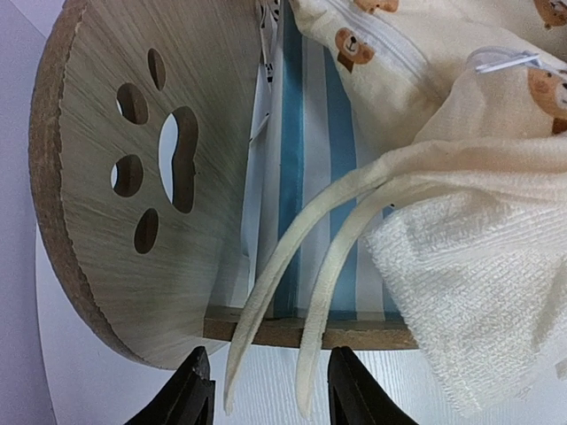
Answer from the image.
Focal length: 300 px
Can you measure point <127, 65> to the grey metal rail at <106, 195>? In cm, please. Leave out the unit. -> no grey metal rail in this image
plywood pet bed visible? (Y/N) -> Y
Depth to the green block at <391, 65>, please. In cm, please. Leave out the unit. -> no green block in view
